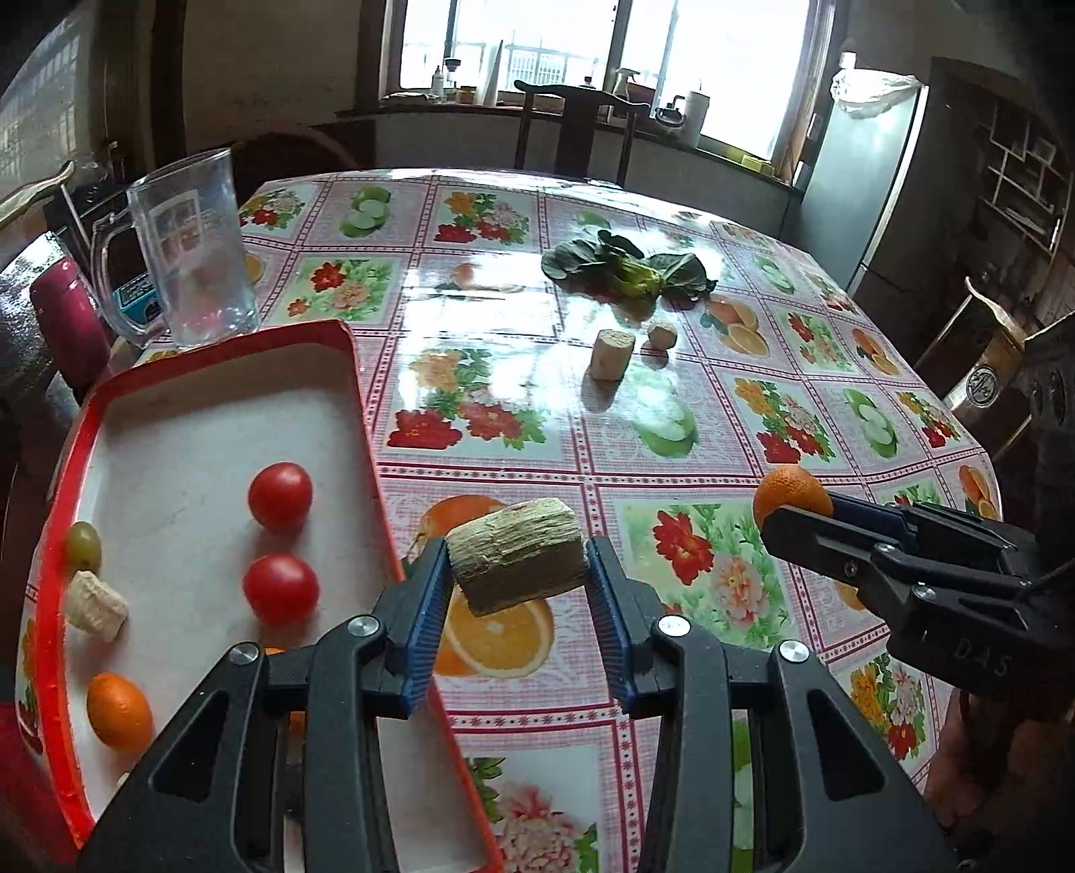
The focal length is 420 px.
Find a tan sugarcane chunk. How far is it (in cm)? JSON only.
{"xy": [516, 555], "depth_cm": 10.4}
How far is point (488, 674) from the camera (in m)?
0.151
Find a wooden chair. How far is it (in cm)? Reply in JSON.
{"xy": [578, 121], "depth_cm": 109.4}
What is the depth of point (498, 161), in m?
1.249
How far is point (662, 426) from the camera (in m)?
0.261
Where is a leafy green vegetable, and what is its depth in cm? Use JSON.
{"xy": [629, 269], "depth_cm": 34.5}
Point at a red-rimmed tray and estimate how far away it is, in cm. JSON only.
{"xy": [202, 417], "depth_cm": 21.1}
